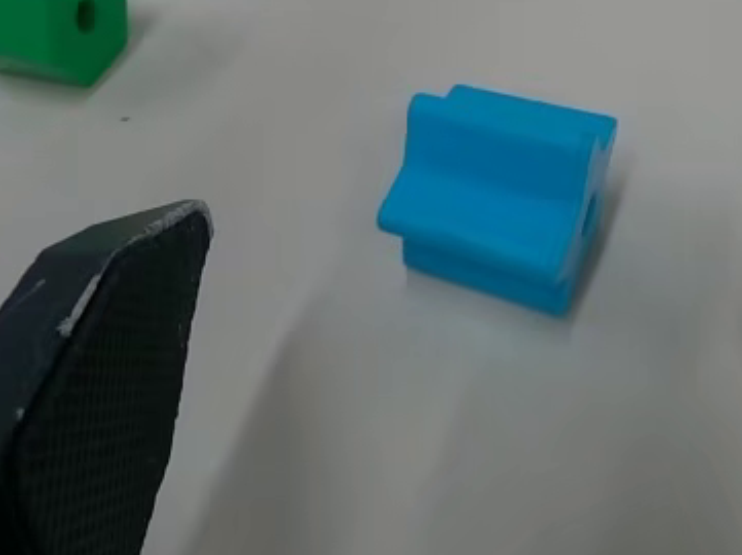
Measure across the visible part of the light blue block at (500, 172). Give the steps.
True size ≈ 3.2 cm
Opposite edges: (468, 284), (522, 99)
Apparent size = √((522 − 468)² + (284 − 99)²) = 193 px
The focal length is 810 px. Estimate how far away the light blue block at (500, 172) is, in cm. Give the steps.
Distance from the camera = focal length × true size ÷ apparent size = 810 × 3.2 ÷ 193 = 13.4 cm
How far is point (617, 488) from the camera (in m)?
0.109
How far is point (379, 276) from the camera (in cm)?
13.8
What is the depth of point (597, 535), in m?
0.105
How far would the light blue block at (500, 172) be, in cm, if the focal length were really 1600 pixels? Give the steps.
Distance from the camera = focal length × true size ÷ apparent size = 1600 × 3.2 ÷ 193 = 26.5 cm
